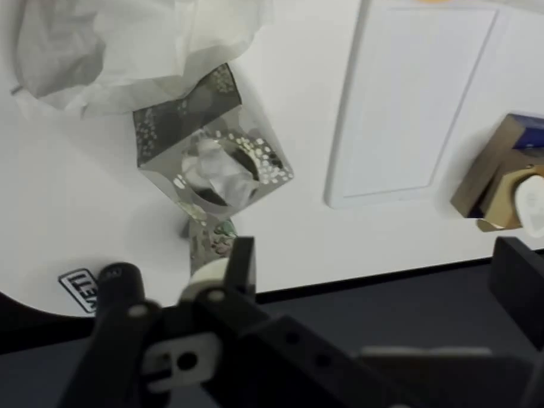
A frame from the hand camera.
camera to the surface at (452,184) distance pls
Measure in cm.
73.9 centimetres
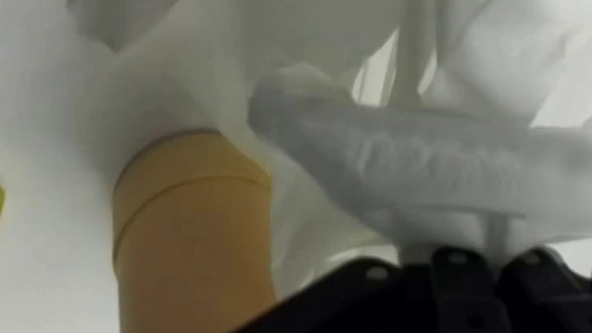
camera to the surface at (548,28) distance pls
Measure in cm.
12.5 centimetres
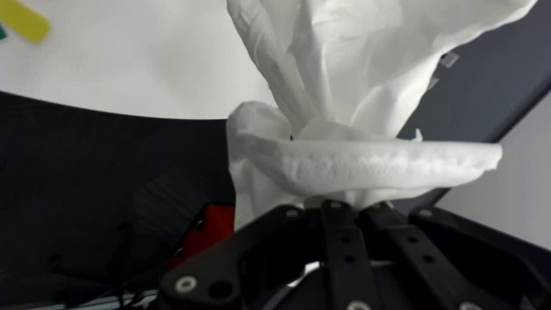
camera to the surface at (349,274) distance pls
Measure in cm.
8.1 centimetres
